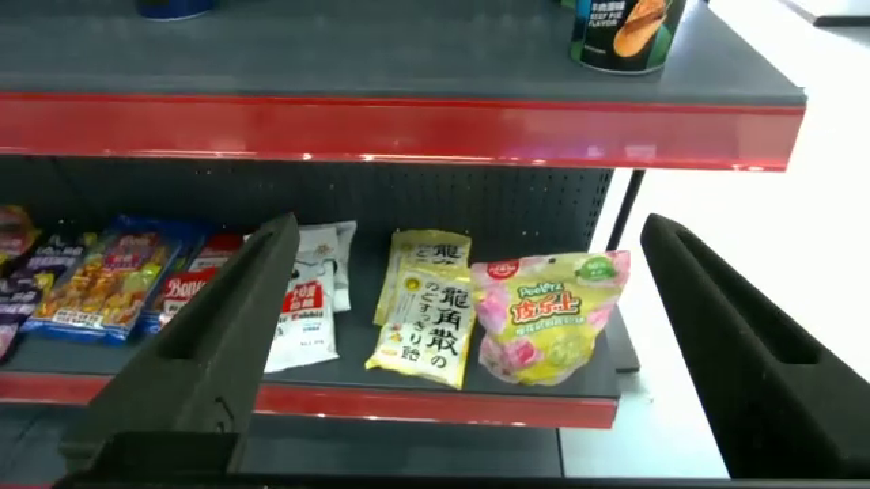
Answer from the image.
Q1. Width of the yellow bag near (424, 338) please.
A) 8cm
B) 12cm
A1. B

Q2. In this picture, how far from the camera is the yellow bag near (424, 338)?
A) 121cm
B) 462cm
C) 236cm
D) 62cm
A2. D

